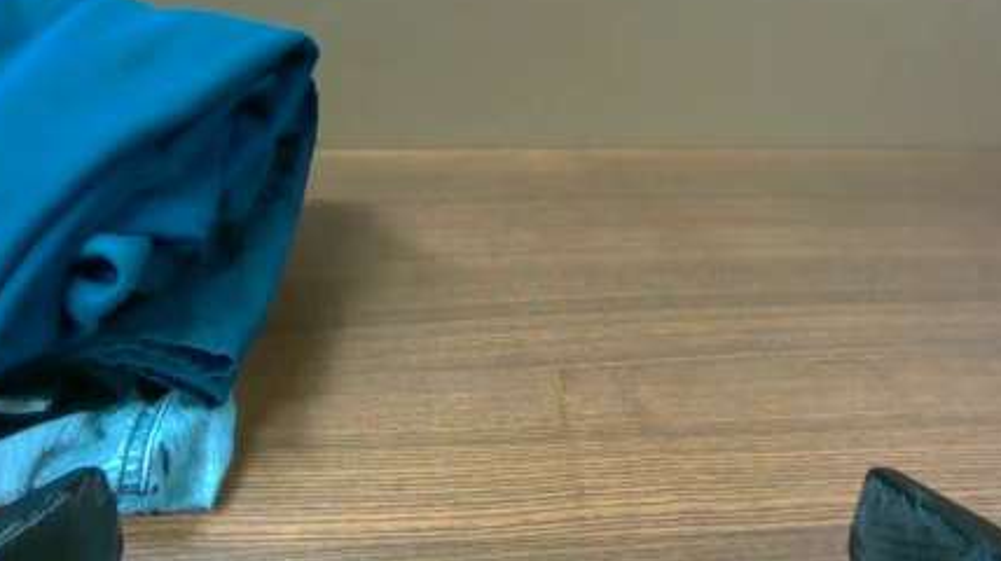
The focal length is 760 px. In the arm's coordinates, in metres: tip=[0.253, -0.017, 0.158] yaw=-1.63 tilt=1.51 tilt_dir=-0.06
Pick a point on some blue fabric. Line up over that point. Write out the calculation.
Blue fabric: pixel (10, 157)
Where the gripper would land: below the picture
Gap right in the picture ≈ -0.186 m
Gap up in the picture ≈ 0.205 m
Picture right, in the arm's axes = (cos(yaw), sin(yaw)) = (cos(-1.63), sin(-1.63)) = (-0.059, -0.998)
Picture up, in the arm's axes = (-sin(yaw), cos(yaw)) = (0.998, -0.059)
Move = gap right · picture right + gap up · picture up = -0.186 · (-0.059, -0.998) + 0.205 · (0.998, -0.059) = (0.216, 0.174) m
Target = tip + move = (0.253, -0.017) + (0.216, 0.174) = (0.469, 0.157) m
Distance to move = √(0.216² + 0.174²) = 0.277 m
Lined up before the move (within 0.02 m)? 0.277 ≥ 0.02, so no
